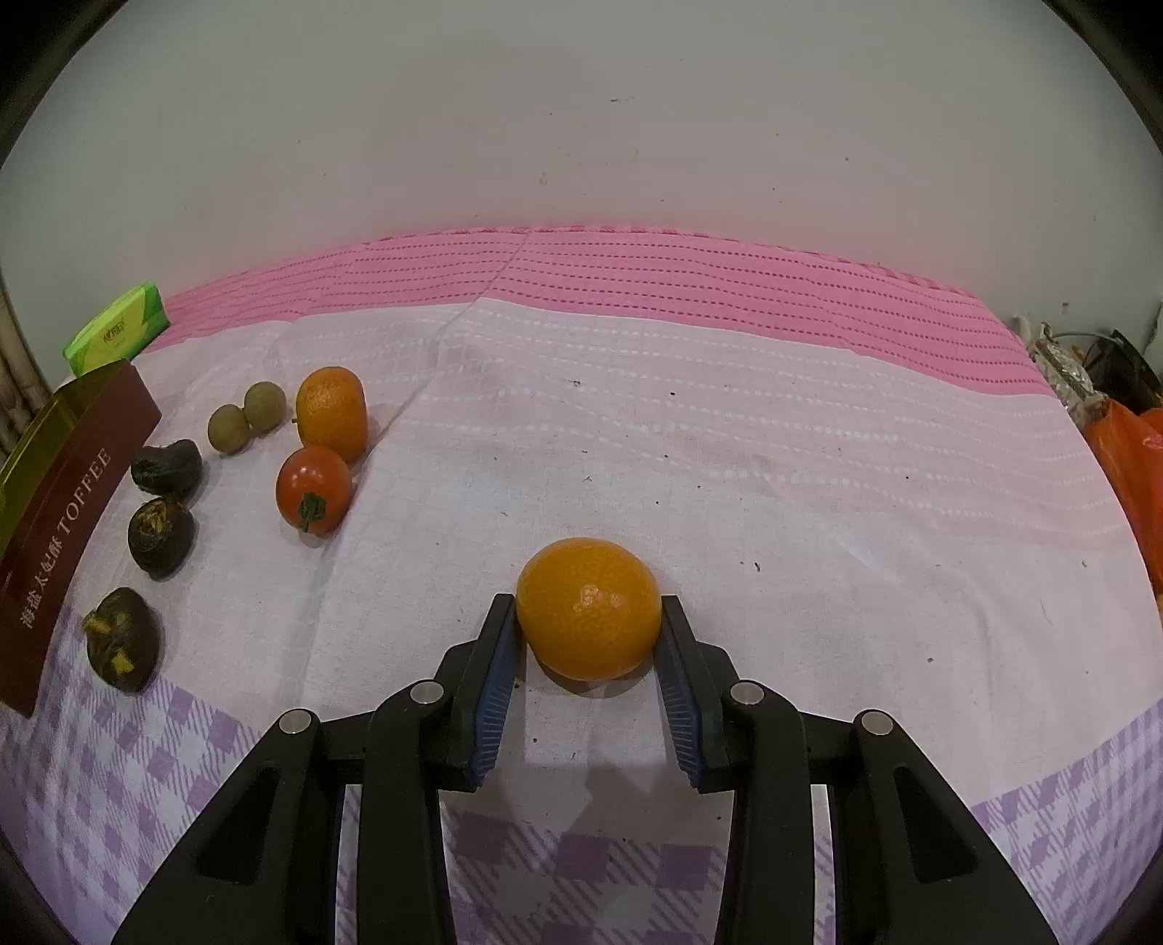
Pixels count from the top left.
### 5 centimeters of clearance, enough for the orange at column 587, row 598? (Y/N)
Y

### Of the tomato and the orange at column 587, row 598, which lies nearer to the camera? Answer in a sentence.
From the camera's viewpoint, the closer of the tomato and the orange at column 587, row 598 is the orange.

